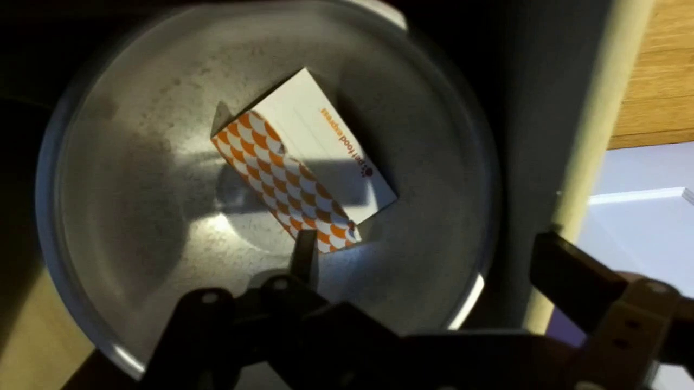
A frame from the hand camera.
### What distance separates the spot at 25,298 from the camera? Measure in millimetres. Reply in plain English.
Roughly 245 mm from the viewpoint.

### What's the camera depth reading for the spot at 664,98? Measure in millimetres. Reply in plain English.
About 1143 mm from the camera.

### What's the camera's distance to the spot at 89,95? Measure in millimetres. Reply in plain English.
Roughly 162 mm from the viewpoint.

